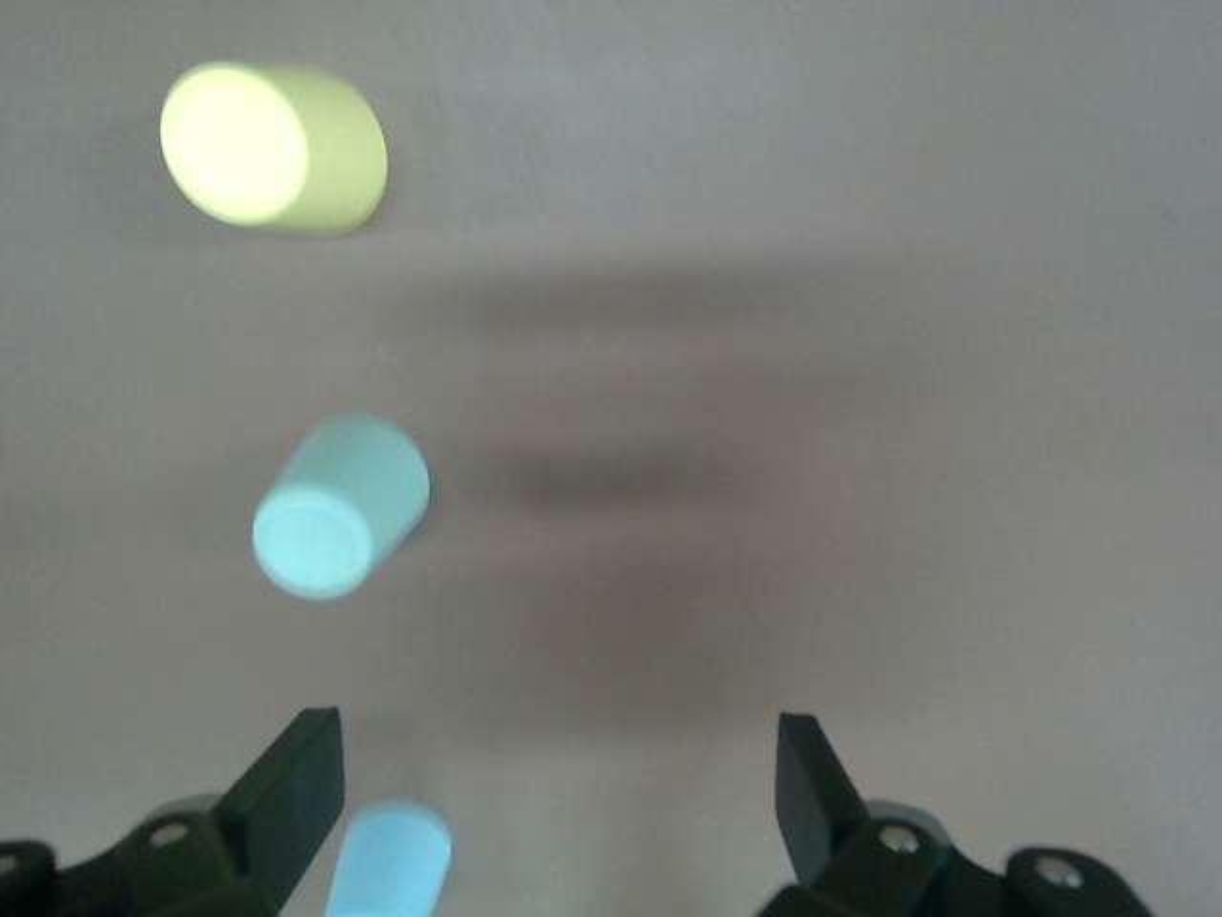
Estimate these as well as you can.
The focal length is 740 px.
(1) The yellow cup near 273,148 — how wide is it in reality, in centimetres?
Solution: 6.3 cm, roughly.
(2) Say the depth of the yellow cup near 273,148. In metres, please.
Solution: 0.281 m from the camera.
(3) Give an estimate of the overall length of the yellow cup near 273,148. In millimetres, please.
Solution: close to 97 mm
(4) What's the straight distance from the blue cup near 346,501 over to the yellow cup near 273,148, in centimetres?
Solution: About 14.9 cm, straight-line.
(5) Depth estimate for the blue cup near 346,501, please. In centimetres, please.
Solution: 33.6 cm.
